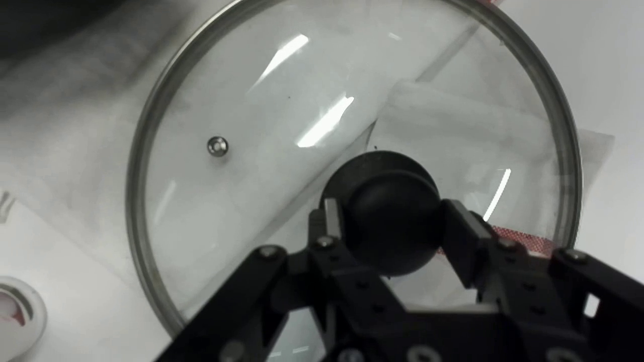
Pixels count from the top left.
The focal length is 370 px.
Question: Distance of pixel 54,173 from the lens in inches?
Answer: 7.5

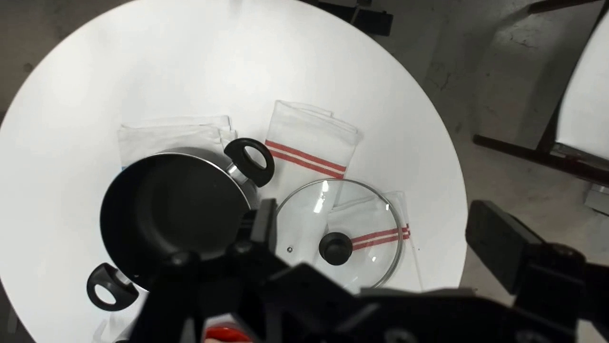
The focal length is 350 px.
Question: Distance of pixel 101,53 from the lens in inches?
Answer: 23.8

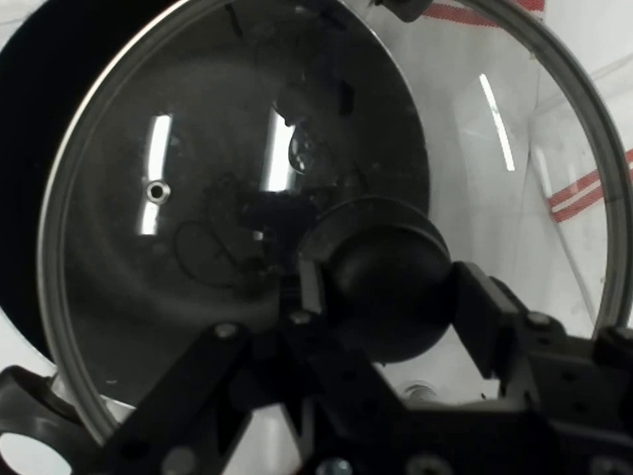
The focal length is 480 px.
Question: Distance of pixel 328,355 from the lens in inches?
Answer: 4.1

